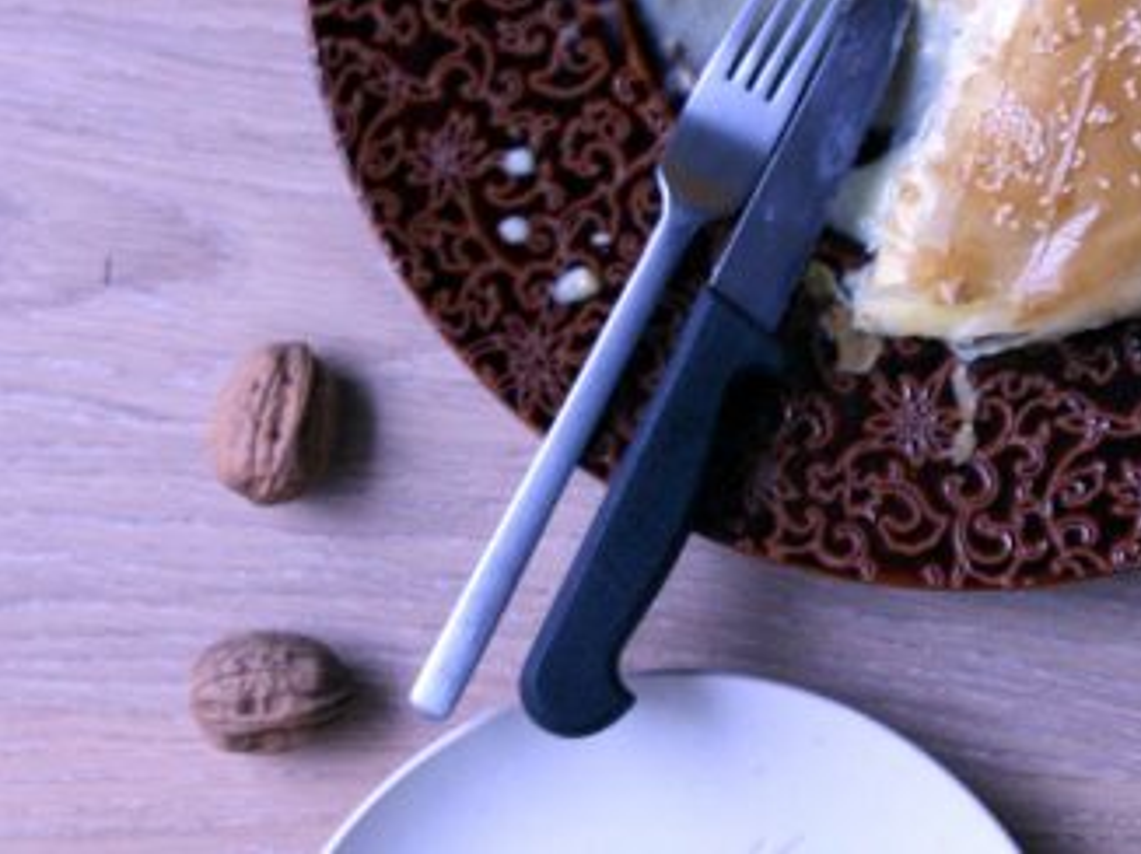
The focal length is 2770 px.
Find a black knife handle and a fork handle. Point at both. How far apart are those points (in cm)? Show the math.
Black knife handle: at (642, 523), depth ≈ 63.2 cm
Fork handle: at (551, 470), depth ≈ 63.7 cm
Gap across the image ≈ 2.4 cm
Depth gap = 63.7 − 63.2 = 0.5 cm
Distance = √(gap across the image² + depth gap²) = √(2.4² + 0.5²) = 2.5 cm
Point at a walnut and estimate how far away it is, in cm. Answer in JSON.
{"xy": [267, 691], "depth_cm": 66.1}
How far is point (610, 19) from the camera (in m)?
0.657
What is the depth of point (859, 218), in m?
0.659
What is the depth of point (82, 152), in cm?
68.1
